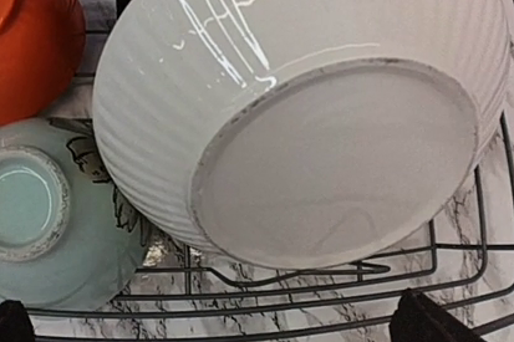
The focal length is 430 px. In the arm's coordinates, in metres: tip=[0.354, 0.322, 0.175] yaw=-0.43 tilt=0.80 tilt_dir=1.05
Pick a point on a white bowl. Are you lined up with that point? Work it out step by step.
White bowl: pixel (303, 84)
Going straight down, the gripper lands at: (187, 284)
Error right in the picture ≈ 0.027 m
Error up in the picture ≈ 0.065 m
Picture right, in the arm's axes = (cos(yaw), sin(yaw)) = (cos(-0.43), sin(-0.43)) = (0.909, -0.417)
Picture up, in the arm's axes = (-sin(yaw), cos(yaw)) = (0.417, 0.909)
Move = error right × picture right + error up × picture up = 0.027 × (0.909, -0.417) + 0.065 × (0.417, 0.909) = (0.052, 0.048) m
New position = tip + move = (0.354, 0.322) + (0.052, 0.048) = (0.406, 0.370) m
Length of the move = √(0.052² + 0.048²) = 0.071 m
Lined up (within 0.02 m)? 0.071 ≥ 0.02, so no
